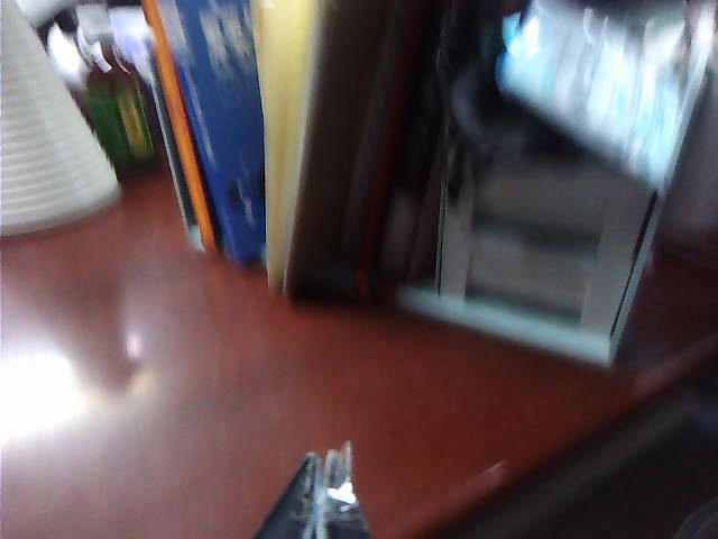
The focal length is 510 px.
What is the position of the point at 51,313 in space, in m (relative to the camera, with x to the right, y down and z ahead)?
(-0.234, 0.034, 0.381)

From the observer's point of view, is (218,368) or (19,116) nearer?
(218,368)

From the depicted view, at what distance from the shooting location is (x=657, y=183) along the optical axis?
0.877ft

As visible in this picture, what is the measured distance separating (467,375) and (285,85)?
206mm

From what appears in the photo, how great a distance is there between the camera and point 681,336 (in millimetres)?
348

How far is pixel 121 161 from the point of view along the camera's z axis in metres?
0.606

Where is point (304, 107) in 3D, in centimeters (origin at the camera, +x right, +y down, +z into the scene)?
(-3.5, -9.4, 29.8)

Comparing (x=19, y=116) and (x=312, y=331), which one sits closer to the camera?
(x=312, y=331)

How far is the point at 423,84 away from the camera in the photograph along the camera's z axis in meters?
0.317

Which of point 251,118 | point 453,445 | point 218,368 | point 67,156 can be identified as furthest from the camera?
point 67,156

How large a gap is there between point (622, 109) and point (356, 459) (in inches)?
8.83

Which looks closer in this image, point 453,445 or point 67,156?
point 453,445

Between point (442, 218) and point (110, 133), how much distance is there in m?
0.435

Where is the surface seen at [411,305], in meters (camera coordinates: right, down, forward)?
(0.034, 0.028, 0.380)

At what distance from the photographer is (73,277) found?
42.4cm

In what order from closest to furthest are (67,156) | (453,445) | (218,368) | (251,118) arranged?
1. (453,445)
2. (218,368)
3. (251,118)
4. (67,156)

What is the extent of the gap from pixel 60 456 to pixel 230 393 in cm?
9.2

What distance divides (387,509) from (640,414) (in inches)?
6.85

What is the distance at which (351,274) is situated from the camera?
15.91 inches

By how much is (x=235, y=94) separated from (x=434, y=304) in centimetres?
22.1

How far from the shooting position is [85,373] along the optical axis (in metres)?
0.327

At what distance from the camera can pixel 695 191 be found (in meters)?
0.280

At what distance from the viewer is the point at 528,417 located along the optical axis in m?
0.290
